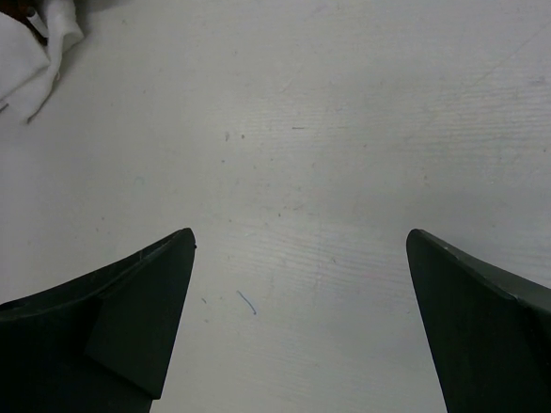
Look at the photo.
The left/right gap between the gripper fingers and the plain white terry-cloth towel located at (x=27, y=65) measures 285 millimetres left.
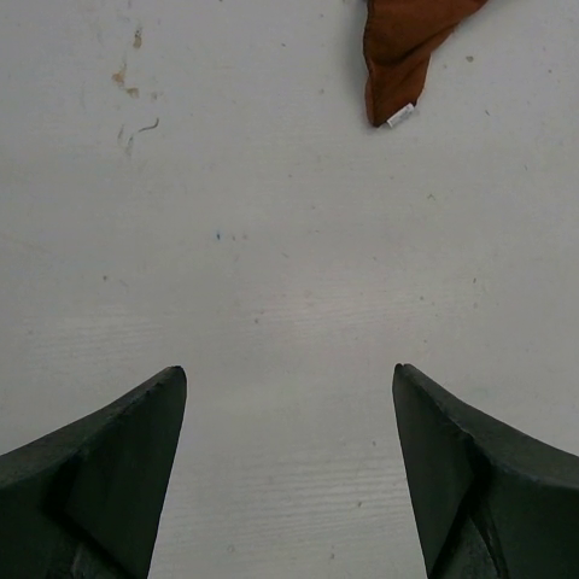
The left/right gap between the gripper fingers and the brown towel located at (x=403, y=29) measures 73 millimetres right.
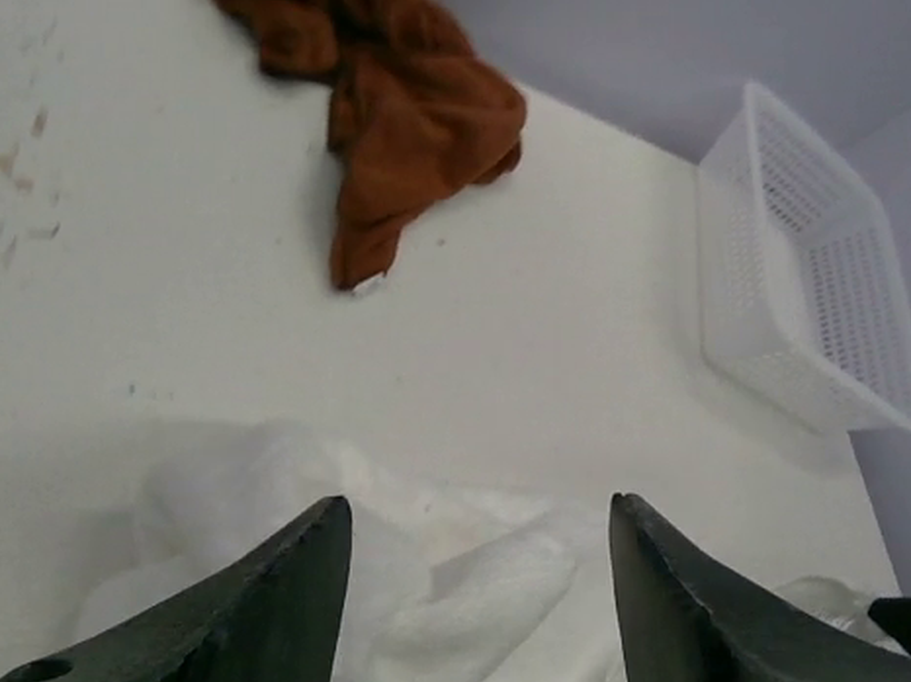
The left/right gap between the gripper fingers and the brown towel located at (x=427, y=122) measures 58 millimetres left.
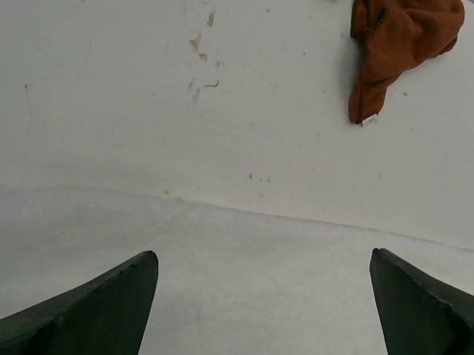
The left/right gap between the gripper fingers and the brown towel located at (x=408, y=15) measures 153 millimetres right.
